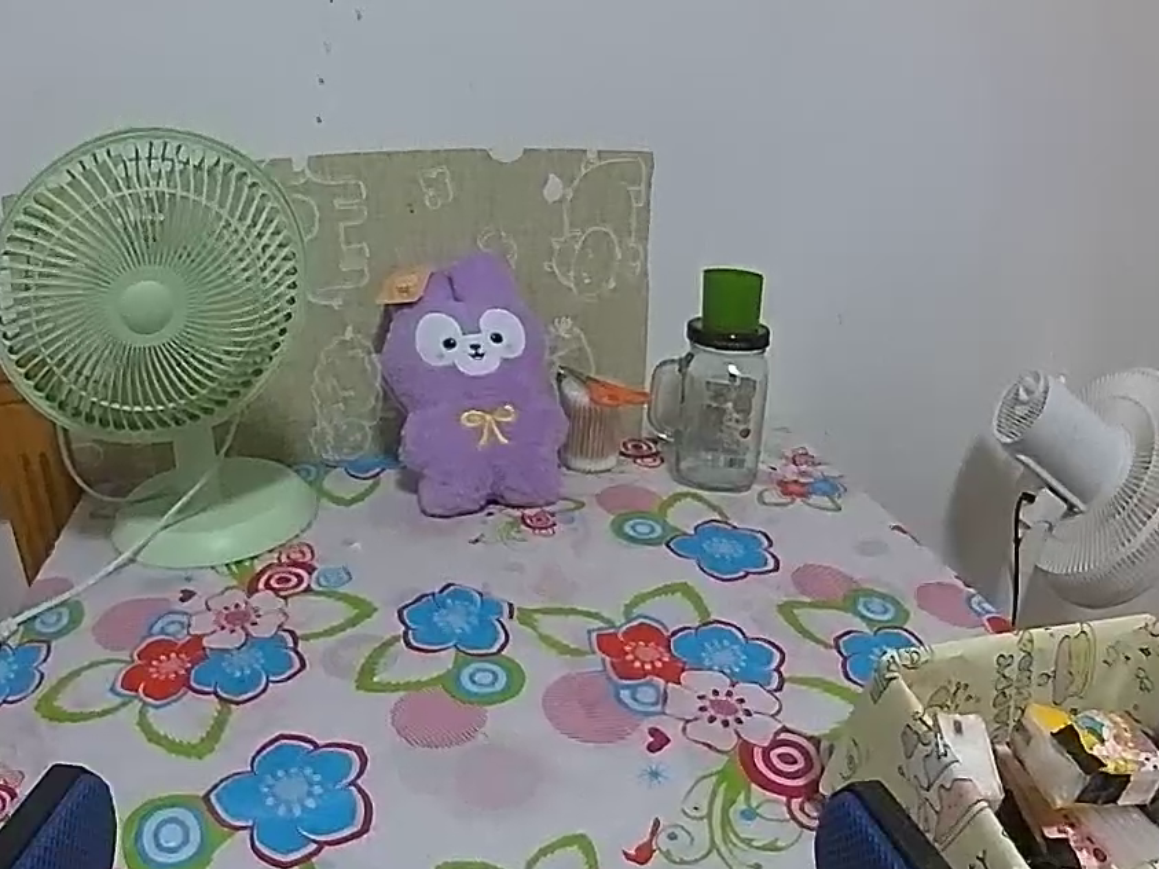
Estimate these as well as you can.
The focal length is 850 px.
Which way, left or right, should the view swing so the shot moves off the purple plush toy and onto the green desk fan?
left

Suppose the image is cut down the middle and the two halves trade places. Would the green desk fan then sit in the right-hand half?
yes

